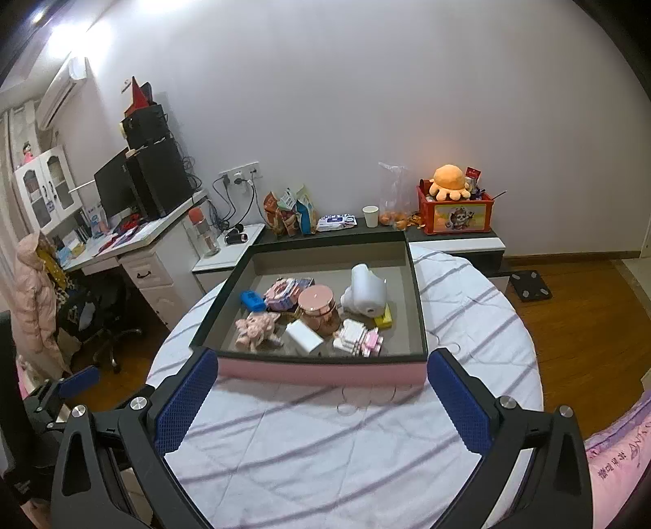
Seen from the camera, of point column 411, row 353 and point column 409, row 192 the further one is point column 409, row 192.
In the real scene, point column 411, row 353 and the pink box near column 322, row 372 are separated by 110 millimeters, point to point.
The z-distance from the camera to point column 255, row 187 is 1254 millimeters.
From the camera's viewpoint, the closer of point column 334, row 135 and the pink box near column 322, row 372 is the pink box near column 322, row 372.
The range from the camera to point column 322, row 458 is 202 millimeters.
